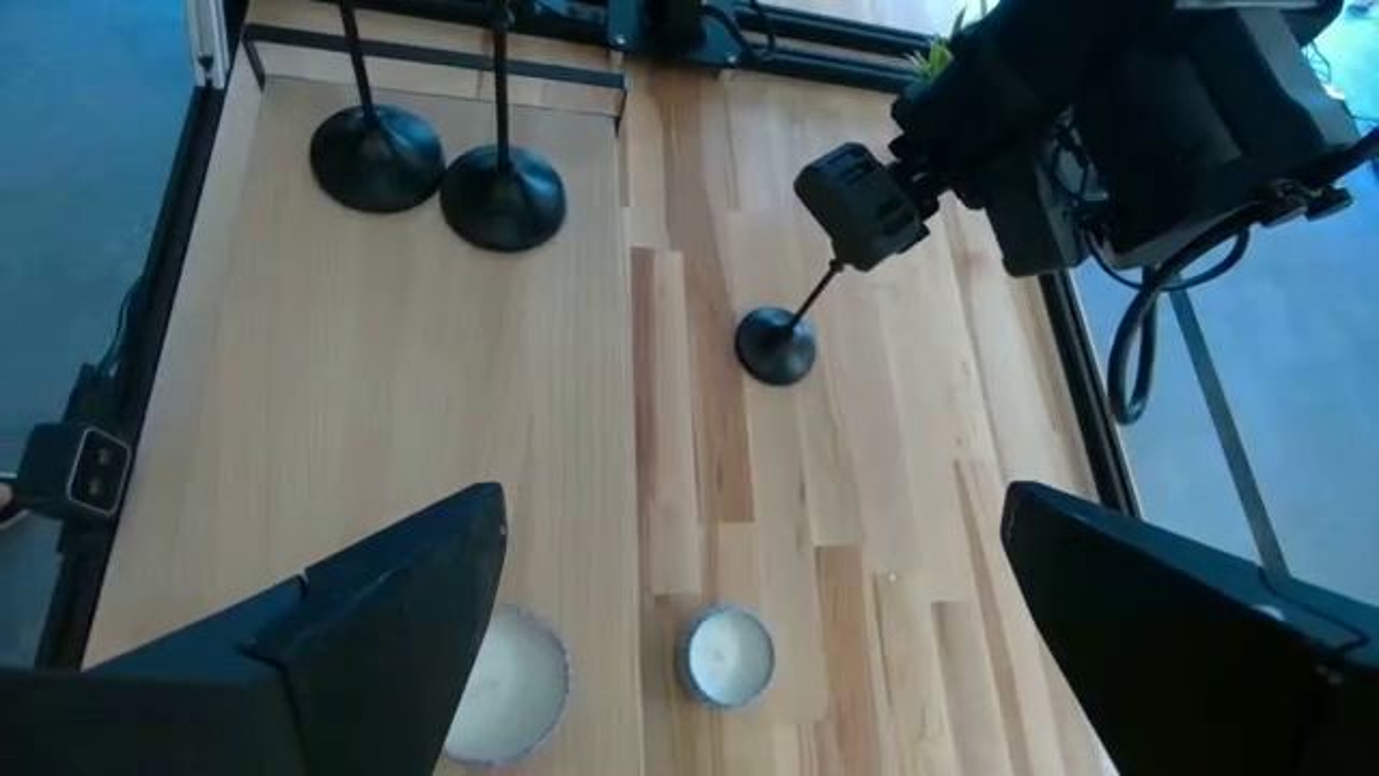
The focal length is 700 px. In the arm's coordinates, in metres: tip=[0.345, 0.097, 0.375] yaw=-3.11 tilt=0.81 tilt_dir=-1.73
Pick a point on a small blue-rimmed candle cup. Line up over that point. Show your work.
Small blue-rimmed candle cup: pixel (725, 660)
Going straight down, the gripper lands at: (621, 640)
Offset right in the image ≈ 0.080 m
Offset up in the image ≈ 0.000 m
Image right, in the arm's axes = (cos(yaw), sin(yaw)) = (cos(-3.11), sin(-3.11)) = (-1.000, -0.032)
Image up, in the arm's axes = (-sin(yaw), cos(yaw)) = (0.032, -1.000)
Move = offset right · image right + offset up · image up = 0.080 · (-1.000, -0.032) + 0.000 · (0.032, -1.000) = (-0.080, -0.003) m
Target = tip + move = (0.345, 0.097) + (-0.080, -0.003) = (0.265, 0.094) m
Length of the move = √((-0.080)² + (-0.003)²) = 0.080 m
Already lined up (within 0.02 m)? 0.080 ≥ 0.02, so no
